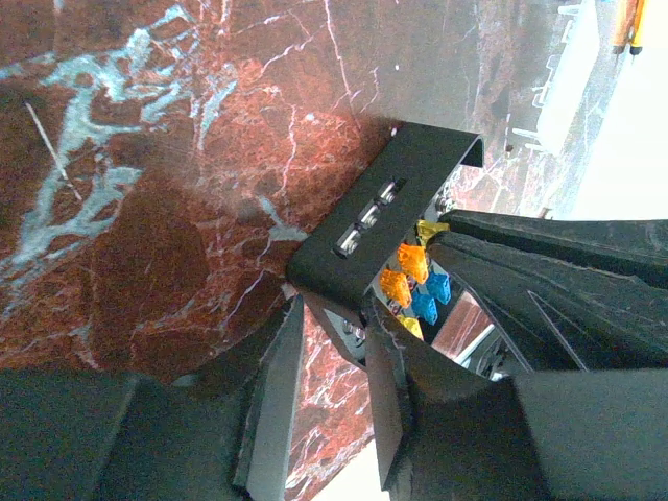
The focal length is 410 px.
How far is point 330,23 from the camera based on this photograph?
4.75 inches

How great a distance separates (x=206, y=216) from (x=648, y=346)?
0.404 feet

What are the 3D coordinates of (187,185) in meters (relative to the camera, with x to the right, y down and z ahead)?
(-0.037, -0.017, 0.103)

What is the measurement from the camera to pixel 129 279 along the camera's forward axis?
0.326 ft

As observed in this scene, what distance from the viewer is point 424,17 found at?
0.512 feet

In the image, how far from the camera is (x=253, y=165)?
0.383 ft

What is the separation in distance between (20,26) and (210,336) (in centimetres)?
8.8

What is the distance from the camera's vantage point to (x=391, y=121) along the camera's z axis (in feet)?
0.537

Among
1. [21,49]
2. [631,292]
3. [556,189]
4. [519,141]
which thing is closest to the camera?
[21,49]

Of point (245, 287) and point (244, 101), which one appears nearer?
point (244, 101)

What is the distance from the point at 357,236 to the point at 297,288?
0.090ft

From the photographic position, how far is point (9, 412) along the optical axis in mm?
32

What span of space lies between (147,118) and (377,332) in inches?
2.96

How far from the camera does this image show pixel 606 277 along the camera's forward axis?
0.392ft

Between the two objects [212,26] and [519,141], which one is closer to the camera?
[212,26]

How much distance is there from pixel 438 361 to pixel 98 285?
0.078m

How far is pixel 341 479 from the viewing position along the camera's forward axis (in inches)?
10.08

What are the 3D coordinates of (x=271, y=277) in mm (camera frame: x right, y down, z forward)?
(-22, 9, 140)

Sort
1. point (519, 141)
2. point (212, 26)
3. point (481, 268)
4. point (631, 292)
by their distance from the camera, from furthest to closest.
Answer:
point (519, 141) > point (481, 268) > point (631, 292) > point (212, 26)

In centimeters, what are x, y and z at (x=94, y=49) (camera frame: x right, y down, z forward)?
(-4.6, -3.9, 7.7)

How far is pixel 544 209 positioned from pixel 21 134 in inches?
18.82

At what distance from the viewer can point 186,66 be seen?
9.2 centimetres

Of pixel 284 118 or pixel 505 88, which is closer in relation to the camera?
pixel 284 118
